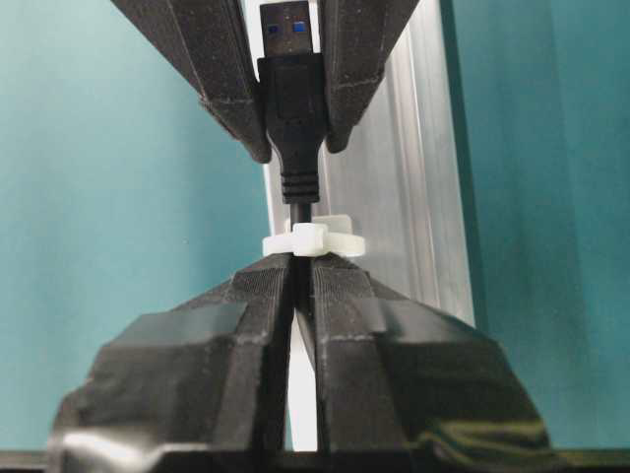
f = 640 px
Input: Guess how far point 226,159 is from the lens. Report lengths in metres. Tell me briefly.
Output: Measured from the camera, point 226,159 is 0.227 m away.
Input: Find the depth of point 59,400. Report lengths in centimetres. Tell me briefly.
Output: Along the camera's viewing axis, point 59,400 is 22.8 cm out.
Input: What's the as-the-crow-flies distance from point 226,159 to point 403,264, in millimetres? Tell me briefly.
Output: The 3D distance between point 226,159 and point 403,264 comes to 74 mm.
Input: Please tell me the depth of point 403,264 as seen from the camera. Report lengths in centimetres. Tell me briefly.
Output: From the lens, point 403,264 is about 20.0 cm away.
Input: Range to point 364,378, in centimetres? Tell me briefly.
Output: Measured from the camera, point 364,378 is 8.0 cm away.
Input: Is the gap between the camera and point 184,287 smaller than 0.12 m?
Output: Nope
